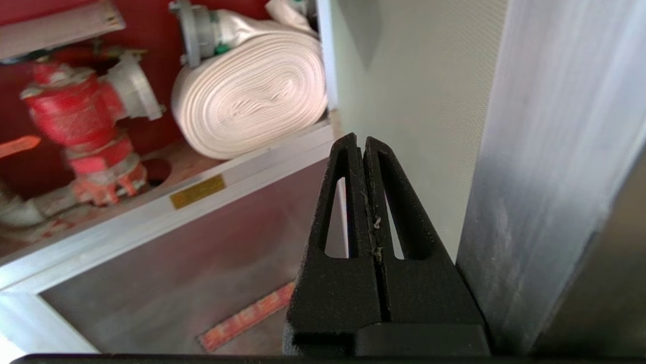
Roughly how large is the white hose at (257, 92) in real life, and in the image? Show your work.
True span ≈ 26.3 cm
Edge pixels: (178, 75), (325, 107)
Span in pixels = sqrt((325 - 178)^2 + (107 - 75)^2) = 150 px
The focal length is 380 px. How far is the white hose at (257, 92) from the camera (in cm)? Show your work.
Depth = focal length * true span / span in pixels = 380 * 26.3 / 150 = 66.6 cm
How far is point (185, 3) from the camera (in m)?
0.550
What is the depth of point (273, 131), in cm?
69.1
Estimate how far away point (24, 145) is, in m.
0.503
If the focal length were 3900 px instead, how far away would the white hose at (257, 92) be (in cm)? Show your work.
Depth = focal length * true span / span in pixels = 3900 * 26.3 / 150 = 683.8 cm
